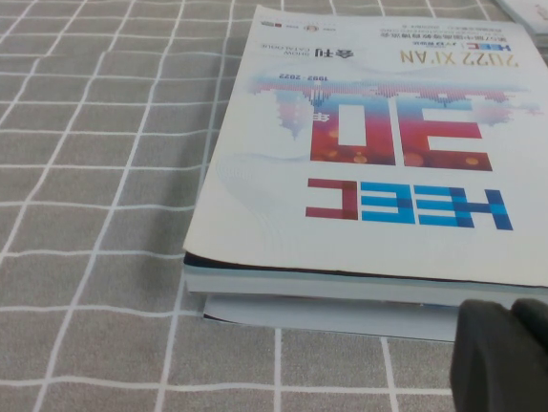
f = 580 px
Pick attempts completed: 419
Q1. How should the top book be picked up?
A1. Grip it firmly by the spine or edge, keeping it closed and level.

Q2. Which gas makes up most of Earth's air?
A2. Nitrogen

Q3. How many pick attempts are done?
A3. 419 pick attempts

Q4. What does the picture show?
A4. A white HEEC book with red and blue cover graphics lies upside down to the camera on a gray cloth with a white grid, with a dark gripper at the lower right.

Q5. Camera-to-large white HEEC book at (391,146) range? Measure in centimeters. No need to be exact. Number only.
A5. 31

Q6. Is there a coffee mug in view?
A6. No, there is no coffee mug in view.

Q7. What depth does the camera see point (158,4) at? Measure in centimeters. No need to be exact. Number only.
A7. 56

